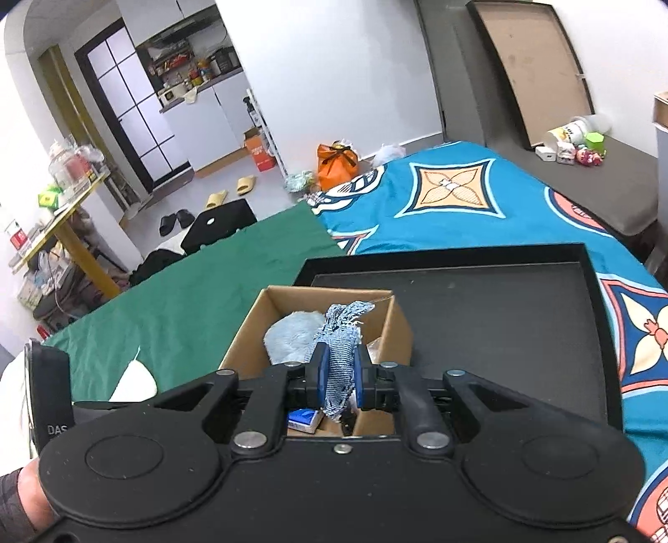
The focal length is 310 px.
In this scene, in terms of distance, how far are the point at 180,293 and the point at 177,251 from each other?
3.382 ft

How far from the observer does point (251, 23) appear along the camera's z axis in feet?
3.36

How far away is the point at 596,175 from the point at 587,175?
1.05 inches

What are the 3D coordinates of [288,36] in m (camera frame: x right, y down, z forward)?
(-0.250, -1.105, 1.113)

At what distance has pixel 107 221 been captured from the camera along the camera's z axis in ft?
4.75

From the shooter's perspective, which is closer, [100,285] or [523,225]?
[523,225]

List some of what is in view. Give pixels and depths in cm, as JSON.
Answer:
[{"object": "black tray", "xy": [501, 309], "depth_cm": 33.3}, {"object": "bed", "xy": [459, 217], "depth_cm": 47.7}, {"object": "patterned blue cover", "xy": [493, 226], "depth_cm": 43.9}]

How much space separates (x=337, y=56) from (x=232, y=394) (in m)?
1.58

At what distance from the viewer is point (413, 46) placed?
4.110 feet

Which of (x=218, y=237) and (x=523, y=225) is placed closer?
(x=523, y=225)

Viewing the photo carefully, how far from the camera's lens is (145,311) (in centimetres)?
57.3

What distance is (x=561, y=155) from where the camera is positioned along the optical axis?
536 millimetres

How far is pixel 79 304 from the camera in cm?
119.1

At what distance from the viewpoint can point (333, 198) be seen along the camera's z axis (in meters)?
0.63

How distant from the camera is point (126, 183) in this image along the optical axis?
2633 mm

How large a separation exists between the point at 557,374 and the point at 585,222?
25.9cm

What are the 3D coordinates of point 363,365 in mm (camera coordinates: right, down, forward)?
(8, 32, 107)

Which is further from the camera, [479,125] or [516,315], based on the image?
[479,125]
